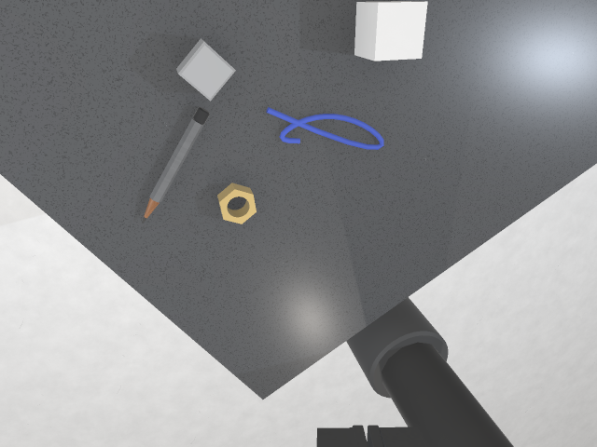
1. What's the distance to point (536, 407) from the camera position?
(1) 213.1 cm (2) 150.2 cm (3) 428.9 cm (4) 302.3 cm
1
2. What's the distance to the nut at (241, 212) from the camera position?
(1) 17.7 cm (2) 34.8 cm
2
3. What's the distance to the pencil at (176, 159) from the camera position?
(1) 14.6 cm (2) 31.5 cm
2
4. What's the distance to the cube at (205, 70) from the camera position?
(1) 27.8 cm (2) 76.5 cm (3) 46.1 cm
1
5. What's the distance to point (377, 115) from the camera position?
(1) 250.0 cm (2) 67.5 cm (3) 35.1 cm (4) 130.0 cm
3
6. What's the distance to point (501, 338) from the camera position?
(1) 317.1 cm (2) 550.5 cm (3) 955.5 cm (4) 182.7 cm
4
